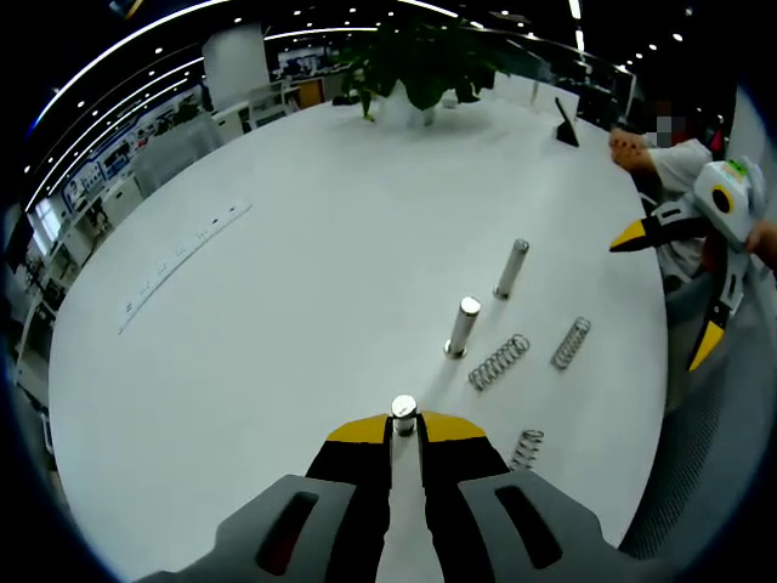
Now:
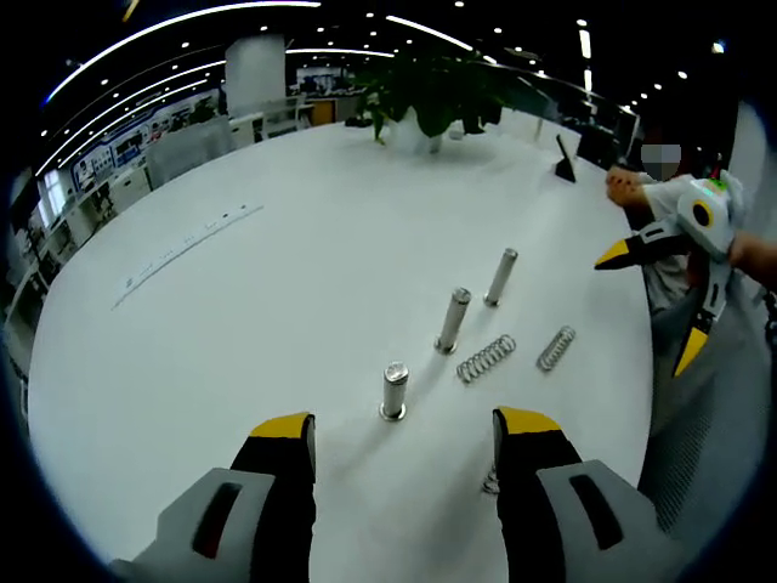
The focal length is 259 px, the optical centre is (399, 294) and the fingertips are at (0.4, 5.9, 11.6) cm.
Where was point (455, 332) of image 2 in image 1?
[466, 336]
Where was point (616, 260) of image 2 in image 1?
[631, 242]
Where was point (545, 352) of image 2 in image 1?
[560, 349]
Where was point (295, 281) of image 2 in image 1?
[294, 288]
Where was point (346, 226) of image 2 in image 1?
[341, 219]
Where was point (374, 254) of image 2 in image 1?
[373, 248]
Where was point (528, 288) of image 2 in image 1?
[539, 276]
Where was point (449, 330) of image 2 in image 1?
[459, 336]
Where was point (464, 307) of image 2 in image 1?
[473, 318]
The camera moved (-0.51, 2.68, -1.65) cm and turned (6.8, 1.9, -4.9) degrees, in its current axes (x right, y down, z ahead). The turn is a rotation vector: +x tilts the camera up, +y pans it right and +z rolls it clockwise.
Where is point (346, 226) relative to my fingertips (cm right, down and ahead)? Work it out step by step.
Match in image 1: (341, 219)
Lens distortion: small
With the camera's turn undone = (341, 219) rotated by (-6.8, -1.9, 4.9) degrees = (339, 246)
Parallax in y = 246 - 226 = 20 px
Pixels from centre = 246 - 294 = -48 px
Depth = (focal length * move down - pixels from centre * move ahead) / parallax = (259 * 2.68 - (-48) * (-1.65)) / 20 = (694.12 - 79.2) / 20 = 614.92 / 20 = 30.7 cm
Right of the camera ≈ -6.5 cm
Down from the camera ≈ -8.4 cm
From the fingertips = (right, down, depth) - fingertips = (-6.5, -8.4, 30.7) - (0.4, 5.9, 11.6) = (-6.9, -14.3, 19.1) cm
Between the fingers? no
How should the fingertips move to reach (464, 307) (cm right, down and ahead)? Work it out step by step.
Match in image 1: (473, 318)
Lens distortion: small
With the camera's turn undone = (473, 318) rotated by (-6.8, -1.9, 4.9) degrees = (461, 355)
Parallax in y = 355 - 307 = 48 px
Pixels from centre = 355 - 294 = 61 px
Depth = (focal length * move down - pixels from centre * move ahead) / parallax = (259 * 2.68 - 61 * (-1.65)) / 48 = (694.12 - (-100.65)) / 48 = 794.77 / 48 = 16.6 cm
Right of the camera = (x - centre x) * depth / focal length = (464 - 399) * 16.6 / 259 = 4.2 cm
Down from the camera = (y - centre y) * depth / focal length = (307 - 294) * 16.6 / 259 = 0.8 cm
From the fingertips = (right, down, depth) - fingertips = (4.2, 0.8, 16.6) - (0.4, 5.9, 11.6) = (3.8, -5.1, 5.0) cm
Between the fingers? no
